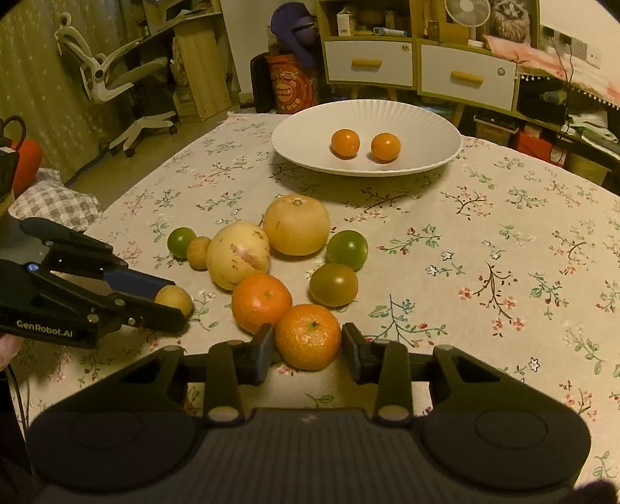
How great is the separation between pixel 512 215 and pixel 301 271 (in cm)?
20.9

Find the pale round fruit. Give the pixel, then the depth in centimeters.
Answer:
[237, 260], 18.8 centimeters

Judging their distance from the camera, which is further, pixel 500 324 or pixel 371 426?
pixel 500 324

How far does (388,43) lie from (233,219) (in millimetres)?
1022

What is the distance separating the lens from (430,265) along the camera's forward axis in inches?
7.83

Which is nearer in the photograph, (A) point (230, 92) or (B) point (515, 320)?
(B) point (515, 320)

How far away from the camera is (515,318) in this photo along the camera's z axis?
0.156 meters

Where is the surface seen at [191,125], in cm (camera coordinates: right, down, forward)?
(-75.6, -90.1, 161.7)

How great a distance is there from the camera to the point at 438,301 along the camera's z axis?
177 mm

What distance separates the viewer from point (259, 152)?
361mm

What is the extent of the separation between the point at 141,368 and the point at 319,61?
1.446 meters

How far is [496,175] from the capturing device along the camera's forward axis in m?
0.272

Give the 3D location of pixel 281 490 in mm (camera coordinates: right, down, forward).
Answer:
(-4, 36, 35)

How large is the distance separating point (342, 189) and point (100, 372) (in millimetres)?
279

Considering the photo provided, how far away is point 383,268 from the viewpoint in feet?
0.670

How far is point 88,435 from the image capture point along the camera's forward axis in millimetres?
38

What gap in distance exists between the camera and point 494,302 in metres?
0.168

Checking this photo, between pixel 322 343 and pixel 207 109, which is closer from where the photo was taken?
pixel 322 343

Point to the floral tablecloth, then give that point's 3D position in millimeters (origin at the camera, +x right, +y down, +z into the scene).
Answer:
[504,240], at (168, -19, 204)
